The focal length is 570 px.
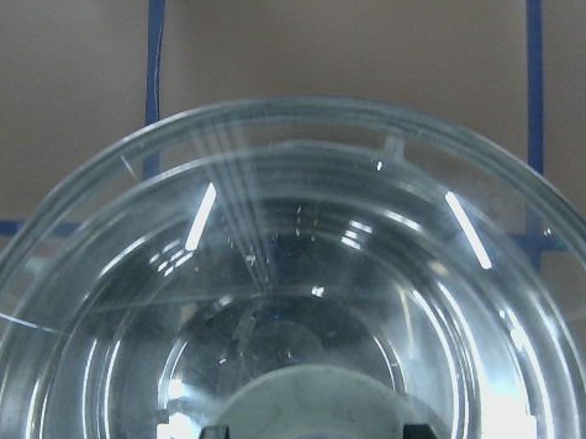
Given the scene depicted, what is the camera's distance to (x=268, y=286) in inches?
11.70

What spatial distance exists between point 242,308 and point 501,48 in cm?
23.5

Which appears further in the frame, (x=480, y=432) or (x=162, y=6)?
(x=162, y=6)

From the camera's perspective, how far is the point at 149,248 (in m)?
0.253

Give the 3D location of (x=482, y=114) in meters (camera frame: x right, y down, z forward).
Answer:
(0.120, -0.066, 0.371)

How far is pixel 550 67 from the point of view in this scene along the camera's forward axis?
37.6 centimetres

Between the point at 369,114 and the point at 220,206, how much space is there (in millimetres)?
76

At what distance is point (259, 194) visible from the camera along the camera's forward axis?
25.6cm

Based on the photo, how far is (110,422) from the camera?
0.261 meters

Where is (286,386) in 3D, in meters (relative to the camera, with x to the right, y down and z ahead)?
(-0.002, 0.059, 0.199)

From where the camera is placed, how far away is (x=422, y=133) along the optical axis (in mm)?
240

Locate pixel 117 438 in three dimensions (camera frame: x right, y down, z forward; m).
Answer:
(-0.082, 0.103, 0.263)

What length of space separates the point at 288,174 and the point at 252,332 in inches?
3.85

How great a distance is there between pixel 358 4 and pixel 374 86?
0.176 ft

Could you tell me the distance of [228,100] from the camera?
1.194ft

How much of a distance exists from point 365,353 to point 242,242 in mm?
93

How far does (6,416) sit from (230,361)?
0.368 feet

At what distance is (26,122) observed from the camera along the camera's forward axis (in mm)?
356

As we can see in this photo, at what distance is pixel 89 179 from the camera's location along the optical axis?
232 millimetres

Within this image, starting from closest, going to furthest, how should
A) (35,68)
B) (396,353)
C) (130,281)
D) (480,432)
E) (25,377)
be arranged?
(25,377), (130,281), (480,432), (396,353), (35,68)

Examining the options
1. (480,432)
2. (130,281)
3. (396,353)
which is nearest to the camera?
(130,281)

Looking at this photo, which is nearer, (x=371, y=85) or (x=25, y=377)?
(x=25, y=377)

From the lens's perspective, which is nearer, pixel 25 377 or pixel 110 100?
pixel 25 377
